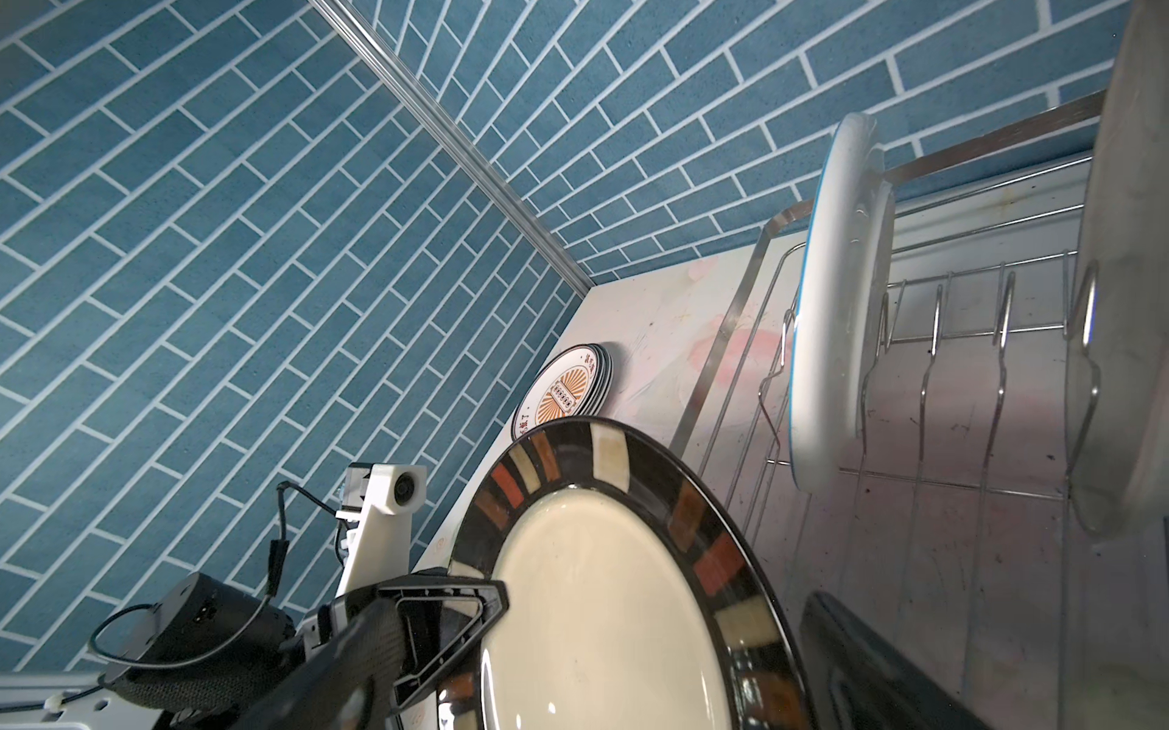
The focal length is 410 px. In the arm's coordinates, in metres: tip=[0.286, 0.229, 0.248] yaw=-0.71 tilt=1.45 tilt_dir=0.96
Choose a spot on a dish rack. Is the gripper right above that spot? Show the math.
Dish rack: at (944, 538)
Spot straight below the gripper: (740, 709)
Error right in the picture ≈ 0.086 m
Error up in the picture ≈ 0.102 m
Picture right, in the arm's axes = (cos(yaw), sin(yaw)) = (cos(-0.71), sin(-0.71)) = (0.758, -0.652)
Picture up, in the arm's axes = (-sin(yaw), cos(yaw)) = (0.652, 0.758)
Move = error right · picture right + error up · picture up = 0.086 · (0.758, -0.652) + 0.102 · (0.652, 0.758) = (0.132, 0.021) m
New position = tip + move = (0.286, 0.229) + (0.132, 0.021) = (0.418, 0.250) m
Length of the move = √(0.132² + 0.021²) = 0.134 m
Lined up (within 0.02 m)? 0.134 ≥ 0.02, so no
